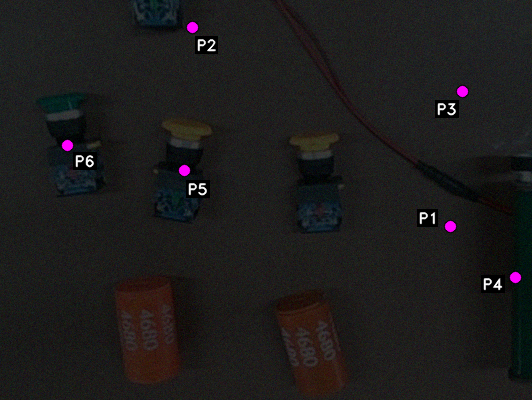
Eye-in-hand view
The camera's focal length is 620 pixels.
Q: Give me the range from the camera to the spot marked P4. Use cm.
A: approximately 46.1 cm
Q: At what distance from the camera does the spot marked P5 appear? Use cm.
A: approximately 49.3 cm
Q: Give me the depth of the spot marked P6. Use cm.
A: approximately 49.5 cm
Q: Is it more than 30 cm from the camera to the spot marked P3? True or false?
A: true
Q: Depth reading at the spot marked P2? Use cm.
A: approximately 50.2 cm
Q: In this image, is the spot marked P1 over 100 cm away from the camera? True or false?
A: false
